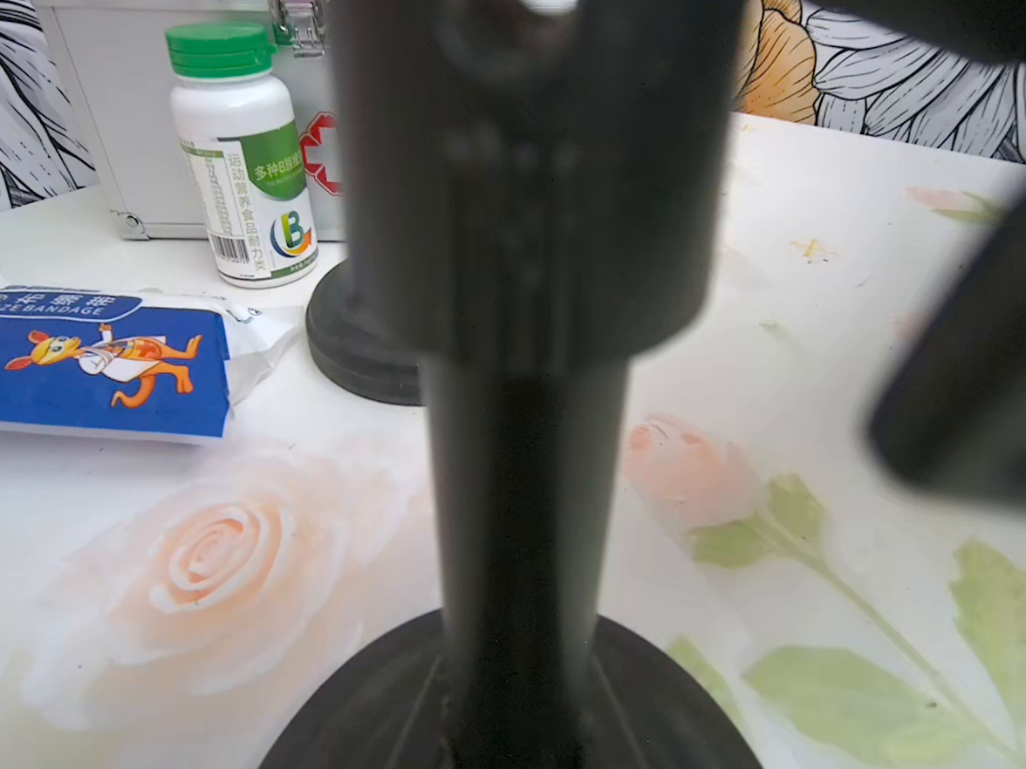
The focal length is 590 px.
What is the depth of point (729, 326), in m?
0.284
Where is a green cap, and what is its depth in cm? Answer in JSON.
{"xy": [210, 50], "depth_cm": 24.9}
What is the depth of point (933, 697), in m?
0.149
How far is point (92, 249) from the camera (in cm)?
33.4
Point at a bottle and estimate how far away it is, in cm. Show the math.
Pixel: (234, 111)
Endpoints: (187, 165), (298, 137)
Size in the image = sqrt((298 - 187)^2 + (165 - 137)^2) = 114 px
True size ≈ 5.0 cm
Distance = focal length * true size / size in the image = 590 * 5.0 / 114 = 25.9 cm
